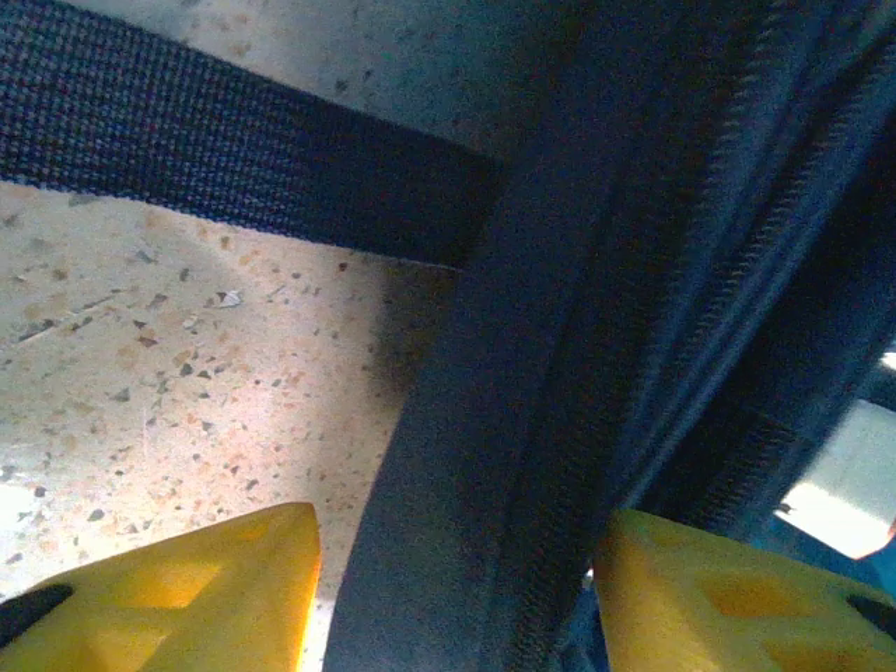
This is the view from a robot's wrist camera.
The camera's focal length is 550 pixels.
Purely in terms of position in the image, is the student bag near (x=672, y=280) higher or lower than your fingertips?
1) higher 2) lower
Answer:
1) higher
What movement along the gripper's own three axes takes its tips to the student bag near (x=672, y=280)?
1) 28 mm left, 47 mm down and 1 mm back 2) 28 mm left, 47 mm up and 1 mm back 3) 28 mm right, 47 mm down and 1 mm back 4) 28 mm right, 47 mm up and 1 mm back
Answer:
4) 28 mm right, 47 mm up and 1 mm back
